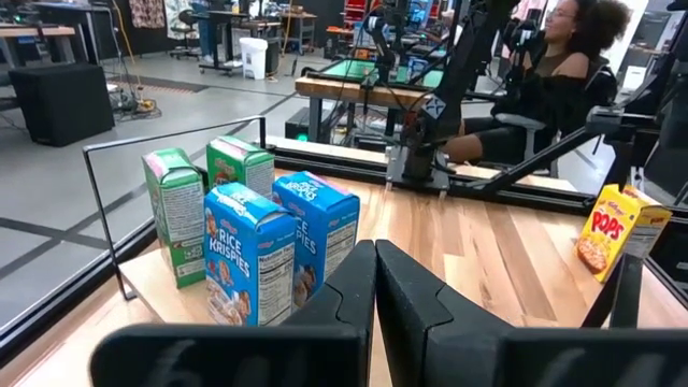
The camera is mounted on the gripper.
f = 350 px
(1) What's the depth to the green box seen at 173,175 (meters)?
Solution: 0.303 m
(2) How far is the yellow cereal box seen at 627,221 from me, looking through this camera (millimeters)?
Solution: 446 mm
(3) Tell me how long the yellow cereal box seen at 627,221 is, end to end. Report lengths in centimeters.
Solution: 12.5 cm
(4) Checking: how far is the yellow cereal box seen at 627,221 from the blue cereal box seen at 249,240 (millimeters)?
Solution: 476 mm
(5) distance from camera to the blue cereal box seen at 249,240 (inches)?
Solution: 9.9 in
